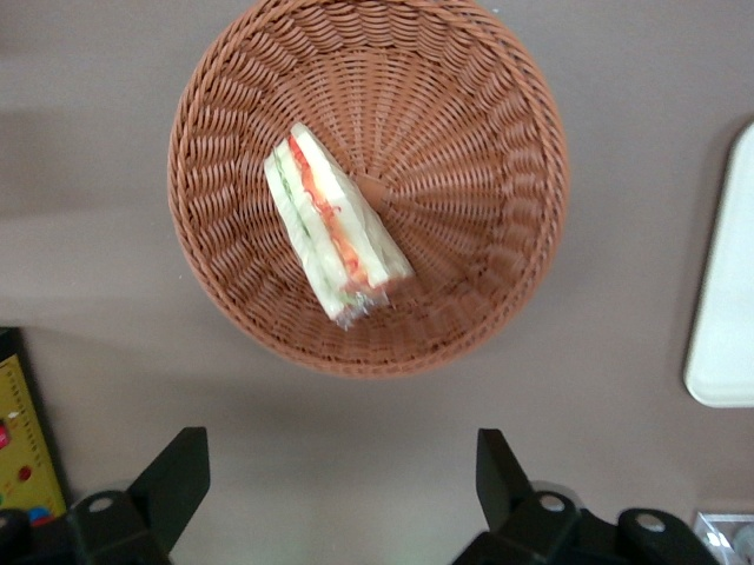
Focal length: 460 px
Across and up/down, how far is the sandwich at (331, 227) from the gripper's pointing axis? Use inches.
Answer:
Aligning the claw with the sandwich at (331, 227) in the end effector's frame takes 0.7 in left and 2.7 in up.
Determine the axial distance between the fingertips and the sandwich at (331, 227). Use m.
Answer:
That'd be 0.147 m.
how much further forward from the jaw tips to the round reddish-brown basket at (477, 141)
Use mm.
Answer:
About 215 mm, forward only.
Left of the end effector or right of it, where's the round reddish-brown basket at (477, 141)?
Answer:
Looks like right.
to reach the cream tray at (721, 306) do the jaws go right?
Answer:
yes
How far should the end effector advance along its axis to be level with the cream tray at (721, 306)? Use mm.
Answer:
Around 244 mm to go.
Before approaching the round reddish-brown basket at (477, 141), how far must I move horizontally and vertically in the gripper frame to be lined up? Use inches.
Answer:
The gripper should go 3.5 in right and 5.2 in up.
